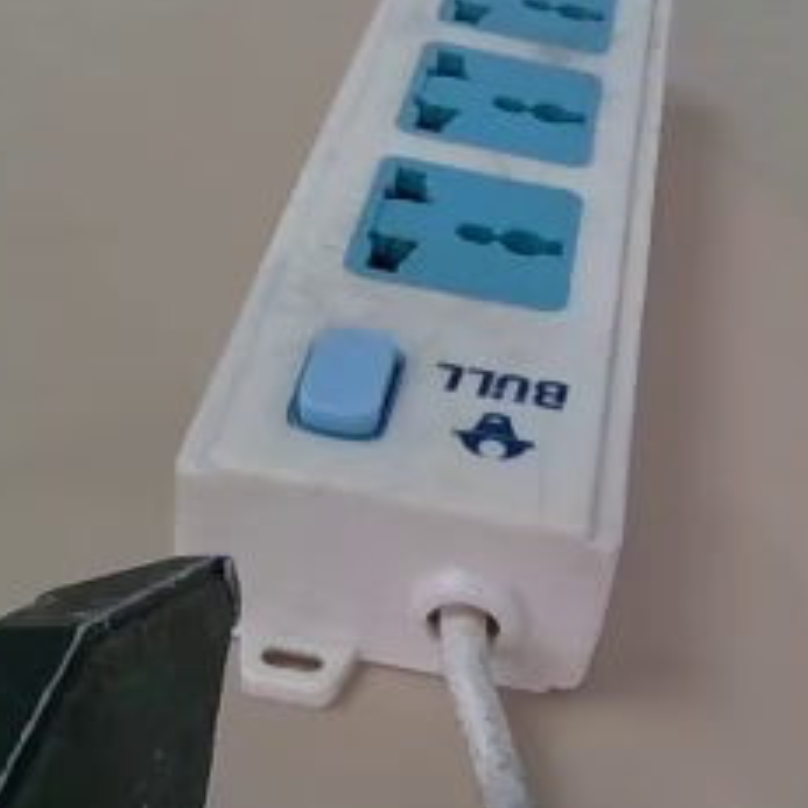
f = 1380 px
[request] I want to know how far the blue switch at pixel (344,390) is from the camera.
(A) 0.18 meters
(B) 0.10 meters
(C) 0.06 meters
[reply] A
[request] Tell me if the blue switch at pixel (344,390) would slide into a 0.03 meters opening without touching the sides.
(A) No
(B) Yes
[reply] B
